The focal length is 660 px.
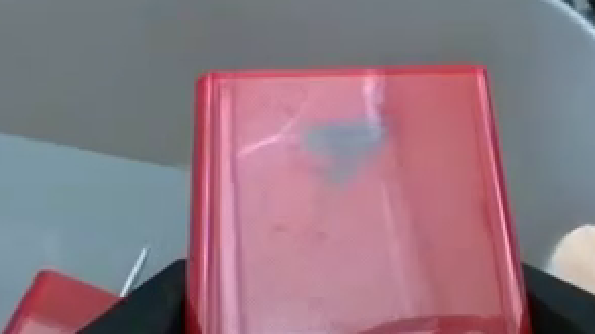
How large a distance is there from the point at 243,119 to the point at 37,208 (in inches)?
3.62

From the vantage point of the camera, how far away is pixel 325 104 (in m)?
0.096

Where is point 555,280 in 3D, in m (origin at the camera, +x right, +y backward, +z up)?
(0.036, -0.094, -0.016)

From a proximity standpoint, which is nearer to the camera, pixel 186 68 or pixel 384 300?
pixel 384 300

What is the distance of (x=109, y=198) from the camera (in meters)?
0.171

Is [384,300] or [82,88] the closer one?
[384,300]

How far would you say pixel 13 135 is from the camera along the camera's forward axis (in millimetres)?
173

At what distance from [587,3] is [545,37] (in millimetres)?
140

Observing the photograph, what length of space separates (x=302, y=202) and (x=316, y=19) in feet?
0.174

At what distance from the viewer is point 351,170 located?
91 millimetres

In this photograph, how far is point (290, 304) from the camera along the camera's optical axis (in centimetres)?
8.3

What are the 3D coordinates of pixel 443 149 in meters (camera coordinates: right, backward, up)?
(0.020, -0.093, 0.002)

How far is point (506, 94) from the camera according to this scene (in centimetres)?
13.4

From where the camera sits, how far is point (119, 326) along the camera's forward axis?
0.079 metres

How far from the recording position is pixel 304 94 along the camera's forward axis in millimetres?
96

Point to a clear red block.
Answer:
[351, 233]

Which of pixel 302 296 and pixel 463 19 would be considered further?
pixel 463 19

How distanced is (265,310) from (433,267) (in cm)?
2.2
